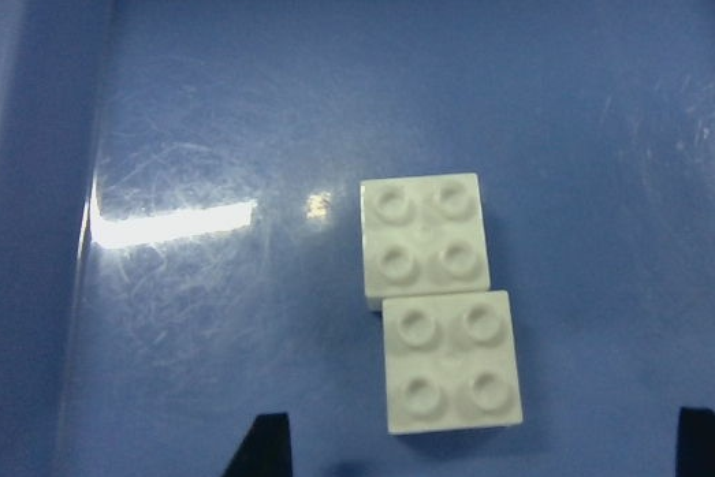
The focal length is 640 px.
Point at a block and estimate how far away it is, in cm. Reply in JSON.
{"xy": [450, 347], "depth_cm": 15.6}
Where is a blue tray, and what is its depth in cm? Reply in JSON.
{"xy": [632, 47], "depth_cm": 21.2}
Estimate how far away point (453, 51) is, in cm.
20.9
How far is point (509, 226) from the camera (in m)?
0.188
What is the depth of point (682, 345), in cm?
17.7
